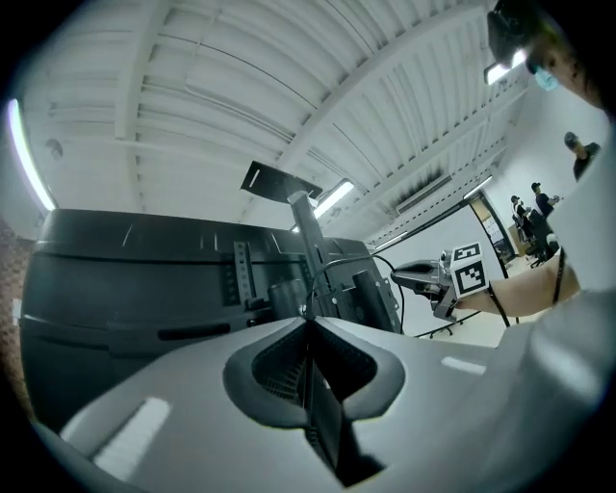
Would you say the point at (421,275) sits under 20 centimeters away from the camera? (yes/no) No
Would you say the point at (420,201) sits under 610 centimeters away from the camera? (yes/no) Yes
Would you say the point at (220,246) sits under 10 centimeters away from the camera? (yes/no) No
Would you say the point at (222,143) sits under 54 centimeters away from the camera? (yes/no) No
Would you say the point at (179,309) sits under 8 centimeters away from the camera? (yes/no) No
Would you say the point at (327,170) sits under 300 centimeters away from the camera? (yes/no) Yes
